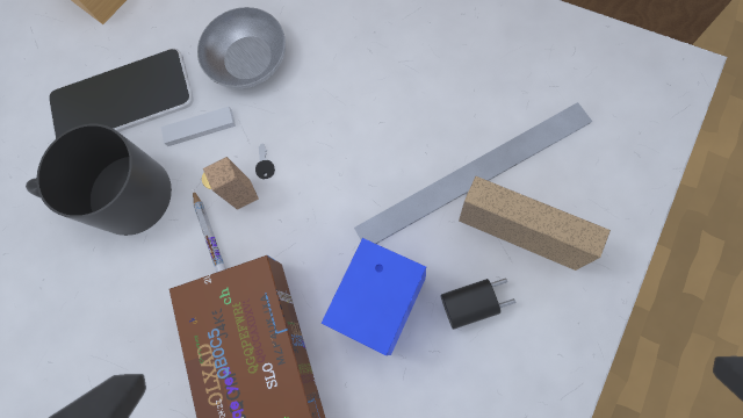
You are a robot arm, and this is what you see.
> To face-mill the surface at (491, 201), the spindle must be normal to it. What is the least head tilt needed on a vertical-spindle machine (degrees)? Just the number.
0
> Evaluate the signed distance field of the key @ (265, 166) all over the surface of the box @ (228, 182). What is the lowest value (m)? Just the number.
0.008
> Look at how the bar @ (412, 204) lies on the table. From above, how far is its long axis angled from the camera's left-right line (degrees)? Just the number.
29
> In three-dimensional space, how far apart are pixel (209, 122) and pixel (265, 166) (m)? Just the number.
0.077
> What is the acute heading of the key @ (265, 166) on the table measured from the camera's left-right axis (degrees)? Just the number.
82
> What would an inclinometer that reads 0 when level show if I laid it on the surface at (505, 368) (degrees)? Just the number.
0
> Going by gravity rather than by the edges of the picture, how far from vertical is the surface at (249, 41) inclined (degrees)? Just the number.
87
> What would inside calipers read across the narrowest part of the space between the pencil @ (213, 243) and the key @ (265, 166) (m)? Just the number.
0.059
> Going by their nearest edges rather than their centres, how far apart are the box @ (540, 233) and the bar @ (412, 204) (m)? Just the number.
0.006
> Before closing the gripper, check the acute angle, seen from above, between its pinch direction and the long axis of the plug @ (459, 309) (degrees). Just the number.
16
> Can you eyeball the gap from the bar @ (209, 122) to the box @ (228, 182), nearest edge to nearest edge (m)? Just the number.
0.062
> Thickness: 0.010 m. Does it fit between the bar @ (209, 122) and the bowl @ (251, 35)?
yes
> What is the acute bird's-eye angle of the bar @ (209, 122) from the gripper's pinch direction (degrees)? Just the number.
14
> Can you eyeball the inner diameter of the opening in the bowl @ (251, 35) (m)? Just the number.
0.091
